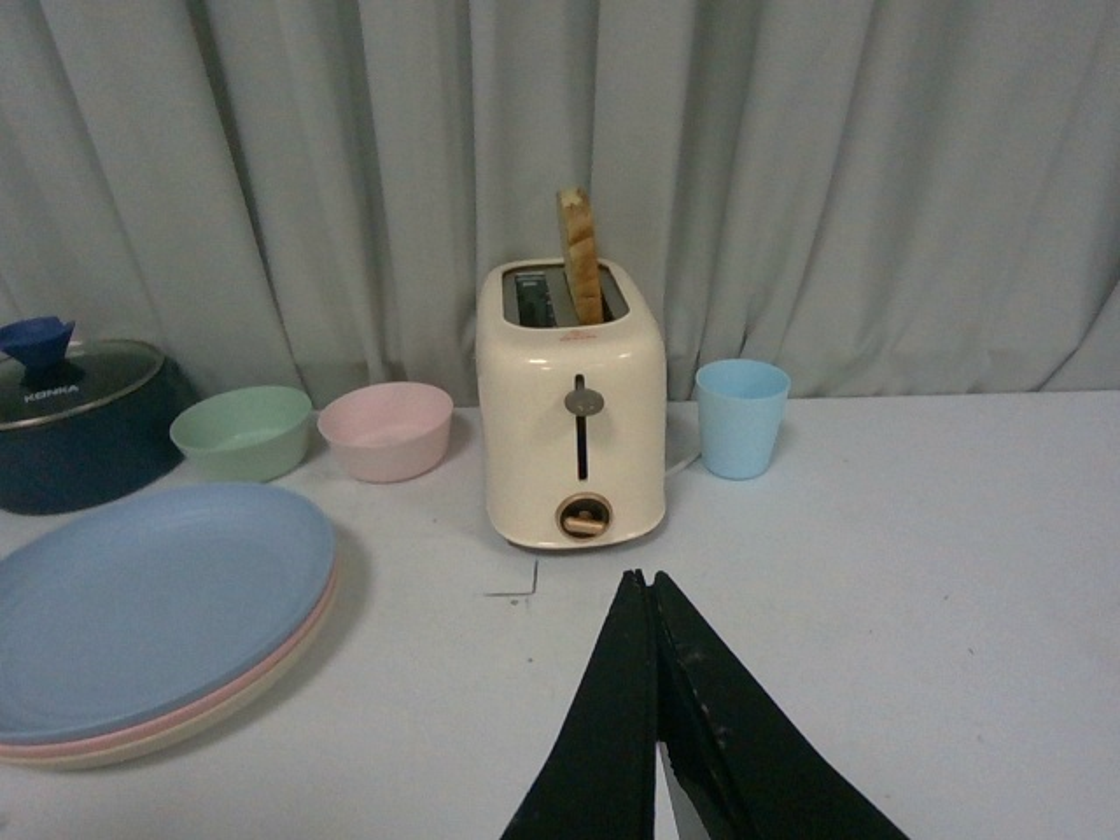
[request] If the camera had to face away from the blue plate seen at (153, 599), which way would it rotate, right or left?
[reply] Right.
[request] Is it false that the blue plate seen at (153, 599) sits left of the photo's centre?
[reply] No.
